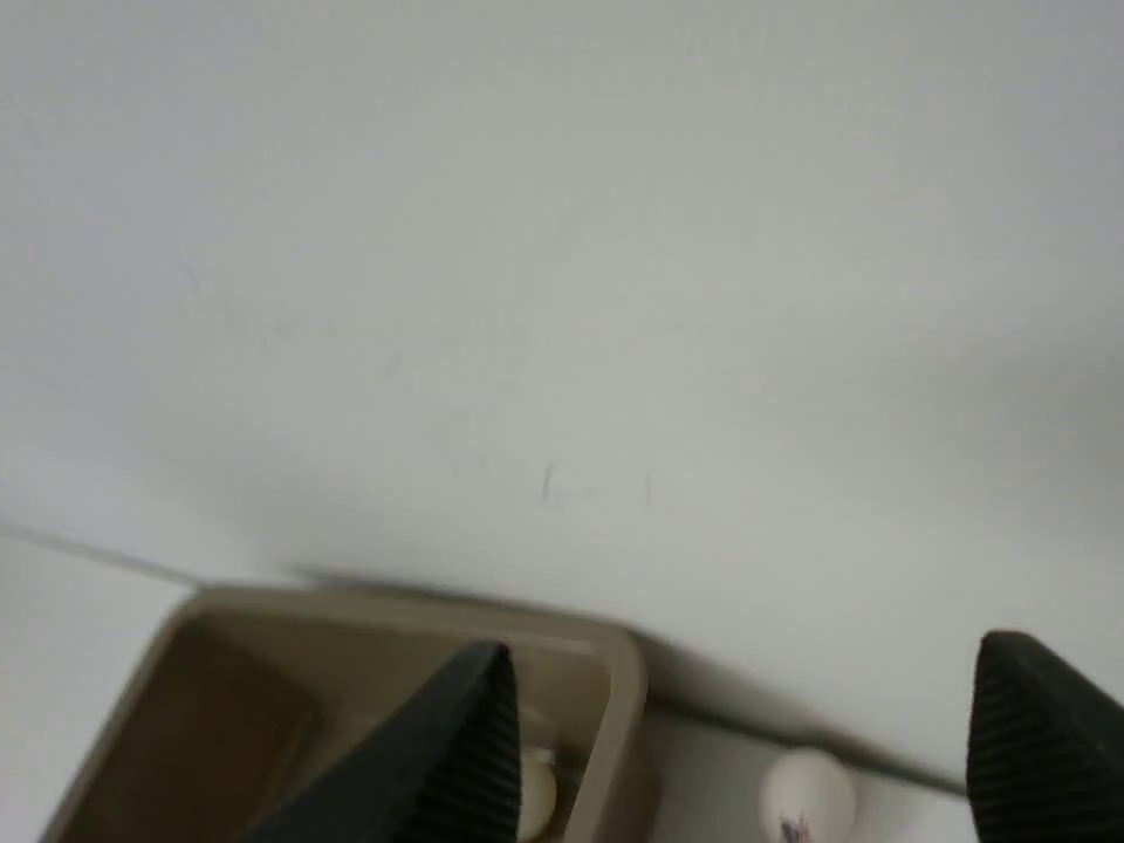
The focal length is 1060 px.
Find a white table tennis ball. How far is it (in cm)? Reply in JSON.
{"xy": [806, 803], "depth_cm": 40.8}
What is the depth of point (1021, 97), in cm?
13.9
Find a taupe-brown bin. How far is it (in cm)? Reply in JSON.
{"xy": [280, 669], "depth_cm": 58.0}
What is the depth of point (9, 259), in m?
0.338
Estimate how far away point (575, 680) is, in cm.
45.4
